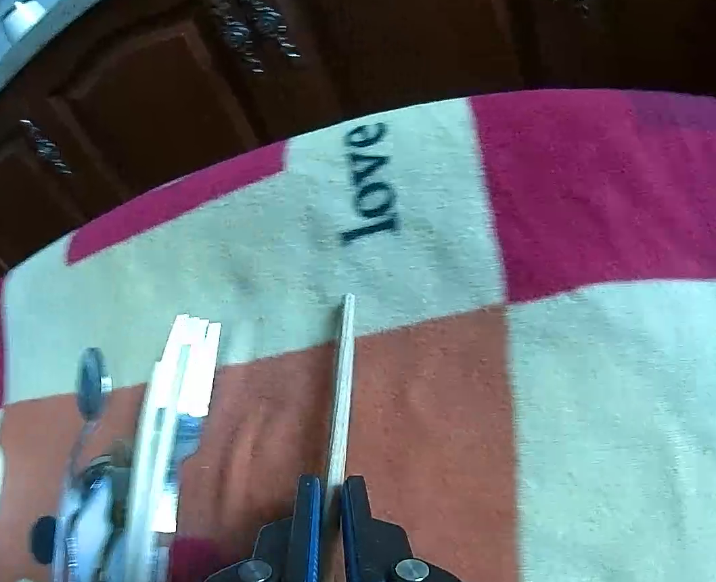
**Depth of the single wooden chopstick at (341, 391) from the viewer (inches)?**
6 in

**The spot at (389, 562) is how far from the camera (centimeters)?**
7 cm

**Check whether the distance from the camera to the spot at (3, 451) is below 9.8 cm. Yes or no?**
no

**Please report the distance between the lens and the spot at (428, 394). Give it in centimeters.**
14 cm

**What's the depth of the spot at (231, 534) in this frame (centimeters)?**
12 cm

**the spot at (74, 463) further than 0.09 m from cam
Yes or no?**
yes

